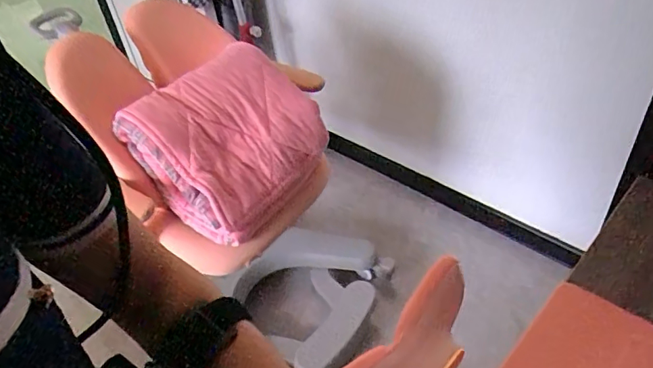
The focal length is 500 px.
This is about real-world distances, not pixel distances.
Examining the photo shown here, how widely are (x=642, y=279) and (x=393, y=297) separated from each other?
83.4cm

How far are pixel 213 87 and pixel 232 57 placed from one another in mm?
81

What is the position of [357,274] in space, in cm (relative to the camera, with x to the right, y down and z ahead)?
(9.0, 25.9, 143.4)

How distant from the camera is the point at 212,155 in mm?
926

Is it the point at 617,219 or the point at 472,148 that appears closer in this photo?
the point at 617,219

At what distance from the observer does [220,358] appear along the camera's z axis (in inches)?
11.96

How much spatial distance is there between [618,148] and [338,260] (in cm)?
76.5

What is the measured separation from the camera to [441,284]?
441 millimetres

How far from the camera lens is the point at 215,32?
41.01 inches

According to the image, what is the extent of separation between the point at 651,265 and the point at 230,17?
4.430 ft

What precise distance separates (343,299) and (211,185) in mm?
624

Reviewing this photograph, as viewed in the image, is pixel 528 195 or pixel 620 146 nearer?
pixel 620 146

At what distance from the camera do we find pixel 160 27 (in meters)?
1.026

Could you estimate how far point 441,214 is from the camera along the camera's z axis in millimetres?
1693

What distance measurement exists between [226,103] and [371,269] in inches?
27.75

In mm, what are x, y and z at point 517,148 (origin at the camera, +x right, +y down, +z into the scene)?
(533, -99, 1397)

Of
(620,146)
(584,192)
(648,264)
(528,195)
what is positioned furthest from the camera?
(528,195)

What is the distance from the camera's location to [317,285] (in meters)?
1.412

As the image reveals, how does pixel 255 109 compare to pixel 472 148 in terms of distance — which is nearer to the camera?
pixel 255 109

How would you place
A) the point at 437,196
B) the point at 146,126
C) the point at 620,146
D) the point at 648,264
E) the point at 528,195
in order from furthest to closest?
1. the point at 437,196
2. the point at 528,195
3. the point at 620,146
4. the point at 146,126
5. the point at 648,264

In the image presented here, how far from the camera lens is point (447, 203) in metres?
1.660

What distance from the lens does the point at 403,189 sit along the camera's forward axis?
1.787 meters

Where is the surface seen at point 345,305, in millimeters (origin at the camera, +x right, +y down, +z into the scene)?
(51, 333, 1373)
